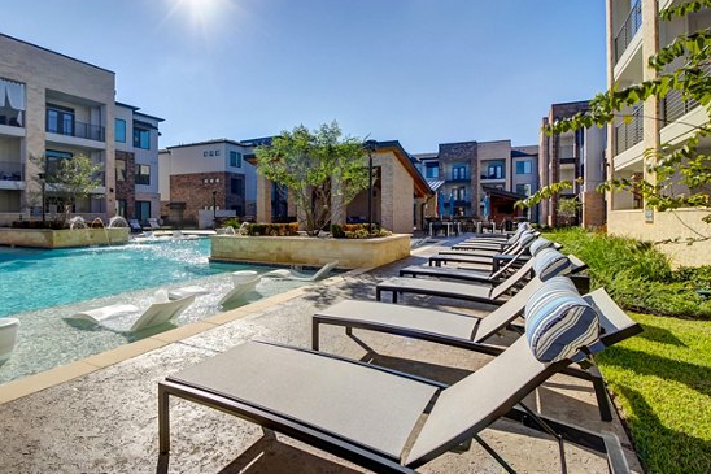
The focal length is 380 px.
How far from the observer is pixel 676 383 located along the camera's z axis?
10.1ft

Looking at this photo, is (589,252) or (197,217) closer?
(589,252)

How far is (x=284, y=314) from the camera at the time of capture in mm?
5022

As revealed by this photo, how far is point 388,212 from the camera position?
18740 mm

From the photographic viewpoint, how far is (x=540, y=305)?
1.94 metres

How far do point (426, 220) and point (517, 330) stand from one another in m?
23.3

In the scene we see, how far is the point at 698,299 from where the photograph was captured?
18.7ft

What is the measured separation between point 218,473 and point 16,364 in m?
3.45

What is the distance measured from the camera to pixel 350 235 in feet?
36.2

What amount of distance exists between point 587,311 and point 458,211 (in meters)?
39.7

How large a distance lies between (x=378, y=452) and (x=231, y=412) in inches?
29.9

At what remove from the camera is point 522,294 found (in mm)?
3587

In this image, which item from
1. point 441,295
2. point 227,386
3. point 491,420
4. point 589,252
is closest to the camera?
point 491,420

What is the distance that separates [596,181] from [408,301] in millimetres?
20175

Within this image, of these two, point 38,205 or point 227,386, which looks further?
point 38,205

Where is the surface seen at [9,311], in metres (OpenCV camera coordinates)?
(-6.02, 1.29, 6.50)

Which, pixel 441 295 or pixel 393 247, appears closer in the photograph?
pixel 441 295

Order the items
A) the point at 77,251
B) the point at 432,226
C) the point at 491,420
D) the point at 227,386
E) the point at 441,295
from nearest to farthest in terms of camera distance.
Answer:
the point at 491,420 → the point at 227,386 → the point at 441,295 → the point at 77,251 → the point at 432,226

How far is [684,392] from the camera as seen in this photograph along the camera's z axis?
9.58ft

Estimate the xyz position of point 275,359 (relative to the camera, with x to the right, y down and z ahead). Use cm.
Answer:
(-51, 78, 244)

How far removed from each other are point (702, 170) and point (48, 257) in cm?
1732

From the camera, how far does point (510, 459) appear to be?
2.15 m

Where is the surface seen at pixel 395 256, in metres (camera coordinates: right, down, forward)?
(1.13, 0.57, 11.14)
